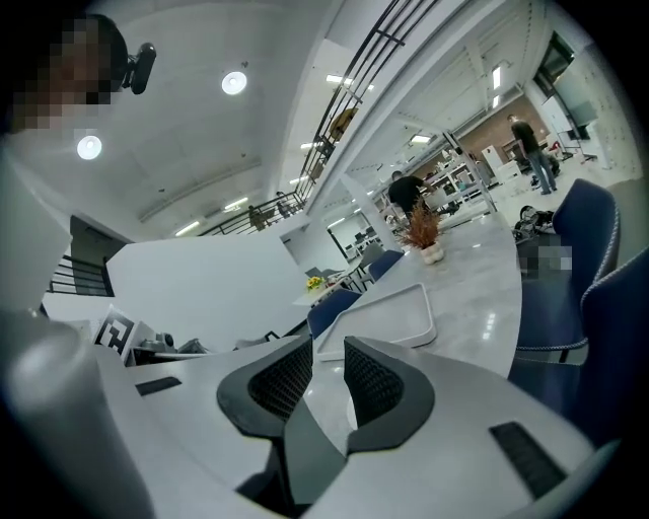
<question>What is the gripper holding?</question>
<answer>The gripper isn't holding anything.</answer>
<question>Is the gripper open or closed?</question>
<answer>The gripper is partly open, with a gap between its two black fingers.</answer>
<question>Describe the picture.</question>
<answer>A wide-angle view from a gripper shows a pale table with an empty light-coloured tray and a potted reddish-brown plant, with dark blue chairs around it and people in a bright open workspace behind.</answer>
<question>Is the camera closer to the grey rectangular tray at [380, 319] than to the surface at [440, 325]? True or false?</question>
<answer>False.</answer>
